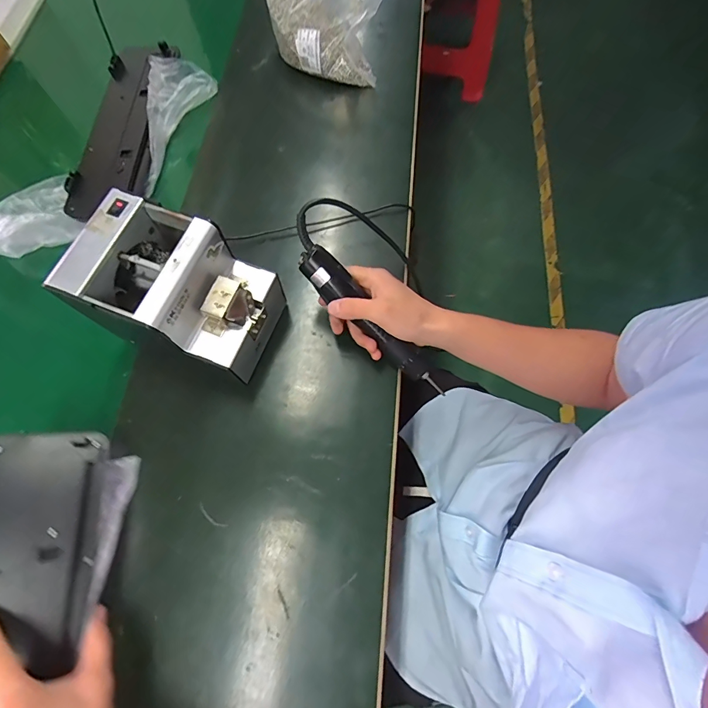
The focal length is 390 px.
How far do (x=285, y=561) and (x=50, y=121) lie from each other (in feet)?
3.006

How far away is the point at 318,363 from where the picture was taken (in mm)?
497

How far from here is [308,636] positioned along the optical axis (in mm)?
401

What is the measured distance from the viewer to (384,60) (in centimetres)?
64.6

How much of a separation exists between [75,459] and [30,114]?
71.3 centimetres

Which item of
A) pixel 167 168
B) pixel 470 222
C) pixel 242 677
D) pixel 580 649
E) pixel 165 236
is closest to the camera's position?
pixel 580 649

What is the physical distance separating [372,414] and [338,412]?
4.2cm

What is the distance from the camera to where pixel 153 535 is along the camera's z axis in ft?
1.386

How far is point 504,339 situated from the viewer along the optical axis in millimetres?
457

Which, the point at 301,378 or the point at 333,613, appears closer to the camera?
the point at 333,613

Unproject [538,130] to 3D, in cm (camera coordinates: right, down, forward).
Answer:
(73.1, -88.3, 153.0)

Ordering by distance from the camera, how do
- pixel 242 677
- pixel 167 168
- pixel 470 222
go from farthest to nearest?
pixel 470 222
pixel 167 168
pixel 242 677

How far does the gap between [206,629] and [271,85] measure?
777mm

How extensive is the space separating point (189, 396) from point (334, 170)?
15.81 inches

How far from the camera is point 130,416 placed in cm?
46.4

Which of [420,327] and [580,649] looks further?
[420,327]

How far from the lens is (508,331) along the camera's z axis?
1.524 ft

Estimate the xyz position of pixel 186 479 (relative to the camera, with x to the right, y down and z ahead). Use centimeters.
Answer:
(-19.3, 14.5, 44.6)

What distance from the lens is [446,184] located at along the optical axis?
1.384 metres

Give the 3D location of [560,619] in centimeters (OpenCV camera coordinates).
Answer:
(15.0, 19.3, 28.1)

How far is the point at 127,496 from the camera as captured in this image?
43.3cm

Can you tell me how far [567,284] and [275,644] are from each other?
1.493 meters
